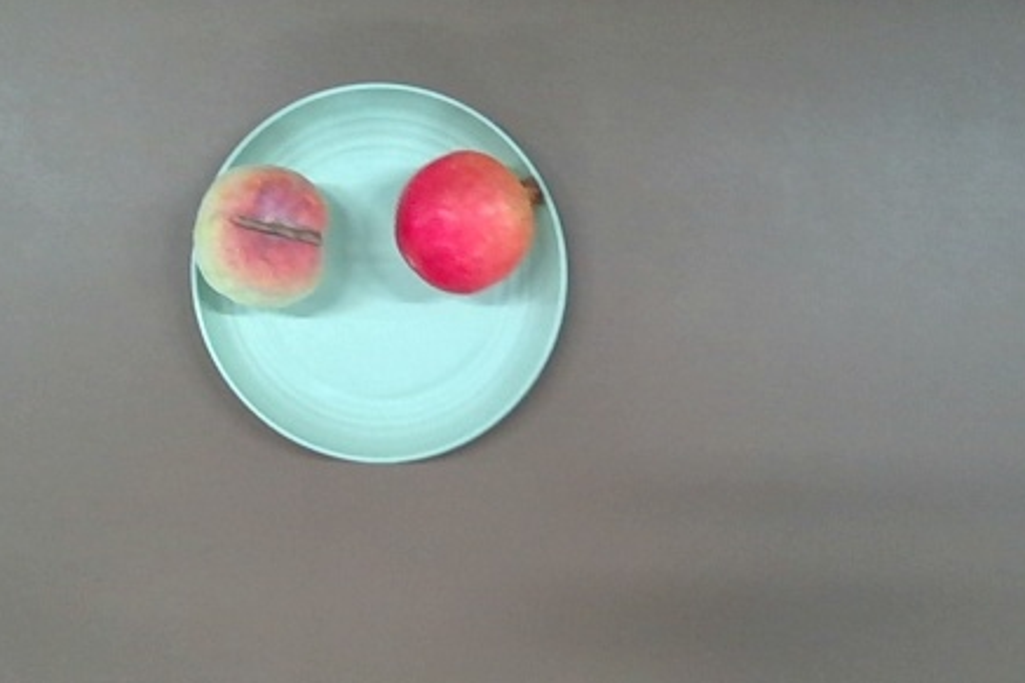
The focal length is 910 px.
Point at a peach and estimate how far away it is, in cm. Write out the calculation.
Location: (263, 219)
Edge pixels: (254, 306), (265, 168)
Size in pixels = √((265 - 254)² + (306 - 168)²) = 138 px
Real size ≈ 7.9 cm
Depth = focal length × real size / size in pixels = 910 × 7.9 / 138 = 52.1 cm
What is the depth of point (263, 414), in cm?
57.1
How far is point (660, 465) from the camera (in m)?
0.60
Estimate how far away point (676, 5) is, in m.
0.55
